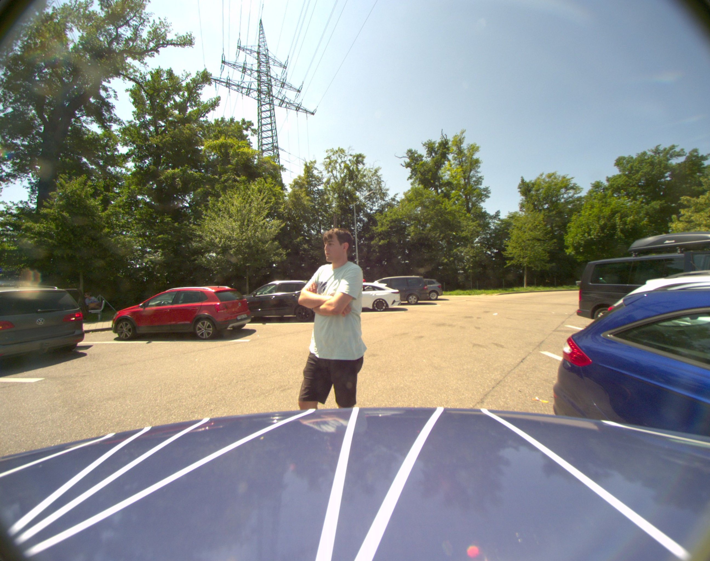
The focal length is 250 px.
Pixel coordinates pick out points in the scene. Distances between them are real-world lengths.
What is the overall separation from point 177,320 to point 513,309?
13.7 metres

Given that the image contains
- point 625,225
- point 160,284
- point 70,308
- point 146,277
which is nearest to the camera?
point 70,308

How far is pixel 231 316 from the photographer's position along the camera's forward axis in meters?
7.23

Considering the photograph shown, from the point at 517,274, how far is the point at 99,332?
144 feet

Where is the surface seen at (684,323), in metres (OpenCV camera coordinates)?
(1.80, 0.22, 1.37)

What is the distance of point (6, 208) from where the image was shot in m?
17.8

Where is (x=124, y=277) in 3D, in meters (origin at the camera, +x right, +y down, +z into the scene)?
(-20.64, -0.47, 22.18)

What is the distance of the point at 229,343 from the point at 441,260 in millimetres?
23037

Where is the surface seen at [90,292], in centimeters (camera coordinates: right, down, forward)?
(-1810, 66, 1698)

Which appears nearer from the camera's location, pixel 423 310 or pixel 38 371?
pixel 38 371

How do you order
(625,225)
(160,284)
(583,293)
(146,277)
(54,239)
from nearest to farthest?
(583,293) < (54,239) < (146,277) < (160,284) < (625,225)

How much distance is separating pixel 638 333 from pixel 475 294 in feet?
71.0

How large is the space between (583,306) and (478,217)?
30369 mm

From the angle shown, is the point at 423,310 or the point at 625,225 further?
the point at 625,225

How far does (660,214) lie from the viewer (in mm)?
43661

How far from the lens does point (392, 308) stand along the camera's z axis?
39.1 feet

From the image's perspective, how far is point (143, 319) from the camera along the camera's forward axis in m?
6.99

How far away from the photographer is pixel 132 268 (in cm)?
1921

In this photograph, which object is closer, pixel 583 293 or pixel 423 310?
pixel 583 293

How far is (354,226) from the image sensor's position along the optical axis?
2855cm

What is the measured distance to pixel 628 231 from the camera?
23671mm

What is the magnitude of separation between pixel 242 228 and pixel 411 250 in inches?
755

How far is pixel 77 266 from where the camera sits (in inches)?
459
